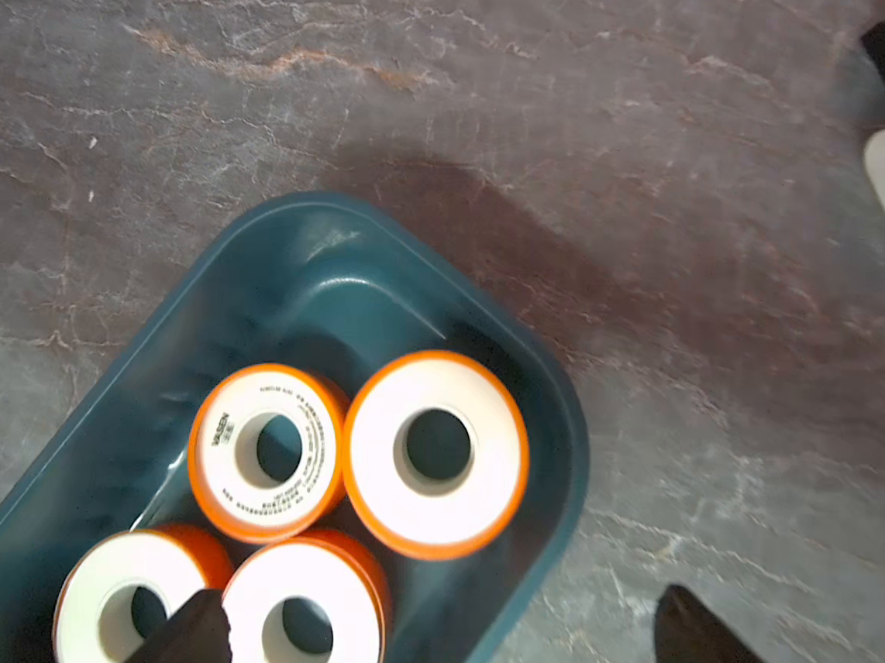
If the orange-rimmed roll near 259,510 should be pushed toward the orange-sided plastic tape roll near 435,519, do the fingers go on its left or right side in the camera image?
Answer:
left
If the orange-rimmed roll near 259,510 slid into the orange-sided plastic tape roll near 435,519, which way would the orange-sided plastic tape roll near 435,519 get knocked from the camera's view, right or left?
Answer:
right
